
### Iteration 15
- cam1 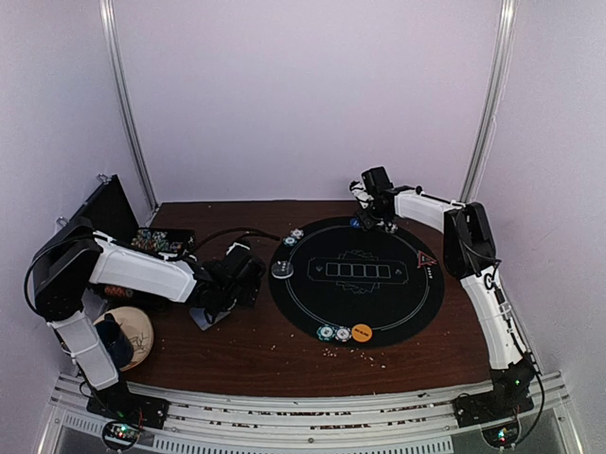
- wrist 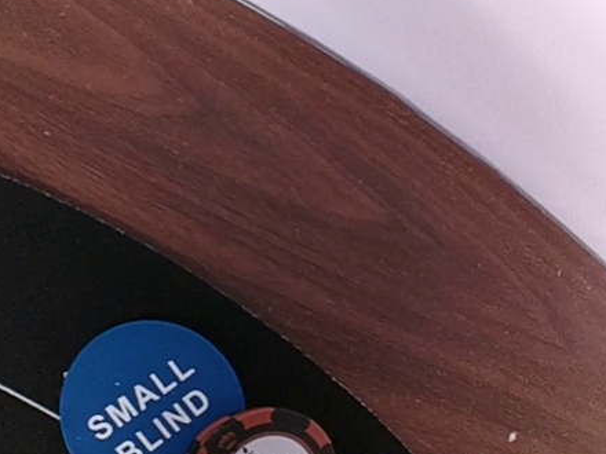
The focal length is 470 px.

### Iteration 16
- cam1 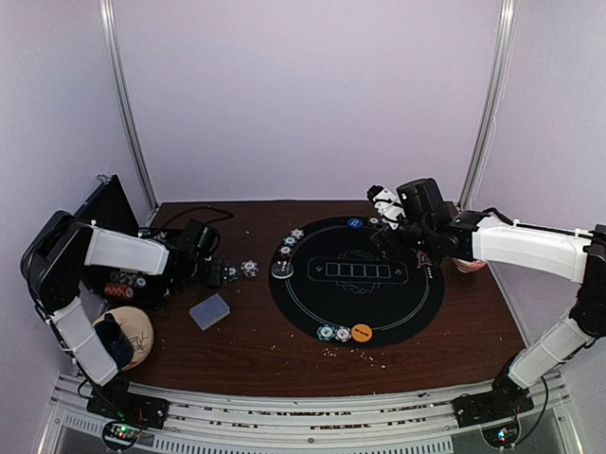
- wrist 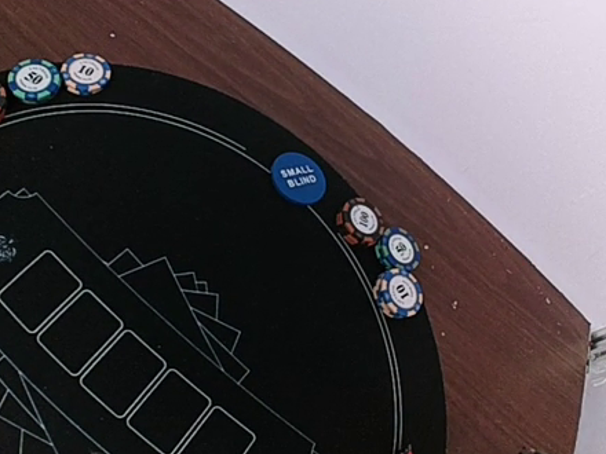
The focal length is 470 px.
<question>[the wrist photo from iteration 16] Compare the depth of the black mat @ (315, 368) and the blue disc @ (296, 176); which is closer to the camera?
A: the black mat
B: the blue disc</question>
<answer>A: the black mat</answer>
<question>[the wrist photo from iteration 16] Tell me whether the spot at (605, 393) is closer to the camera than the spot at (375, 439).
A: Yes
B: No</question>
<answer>B: No</answer>
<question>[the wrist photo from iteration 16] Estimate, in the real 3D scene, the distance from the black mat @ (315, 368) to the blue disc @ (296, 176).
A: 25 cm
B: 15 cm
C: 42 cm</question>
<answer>B: 15 cm</answer>
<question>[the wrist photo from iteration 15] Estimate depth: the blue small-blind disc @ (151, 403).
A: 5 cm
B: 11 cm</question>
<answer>B: 11 cm</answer>
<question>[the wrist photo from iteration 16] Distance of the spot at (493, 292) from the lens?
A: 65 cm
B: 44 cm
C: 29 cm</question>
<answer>B: 44 cm</answer>
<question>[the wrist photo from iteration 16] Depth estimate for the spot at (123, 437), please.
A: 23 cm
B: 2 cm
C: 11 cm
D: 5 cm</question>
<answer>A: 23 cm</answer>
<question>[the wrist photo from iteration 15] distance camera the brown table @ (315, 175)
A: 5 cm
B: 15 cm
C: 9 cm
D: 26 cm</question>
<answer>B: 15 cm</answer>
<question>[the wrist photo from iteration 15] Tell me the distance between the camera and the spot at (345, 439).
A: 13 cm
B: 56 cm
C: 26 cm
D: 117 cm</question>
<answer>A: 13 cm</answer>
